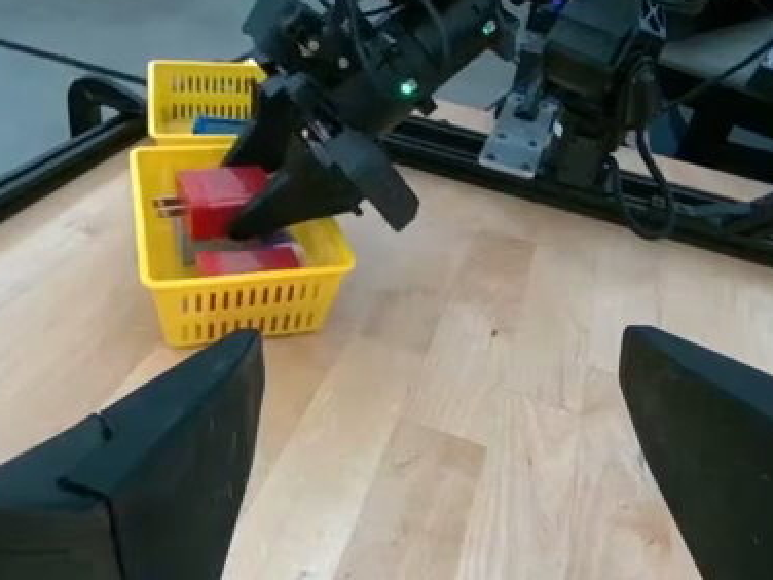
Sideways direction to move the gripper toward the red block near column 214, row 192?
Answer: Left
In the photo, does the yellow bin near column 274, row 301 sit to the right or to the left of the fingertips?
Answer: Left
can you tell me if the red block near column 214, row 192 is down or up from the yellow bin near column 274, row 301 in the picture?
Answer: Up
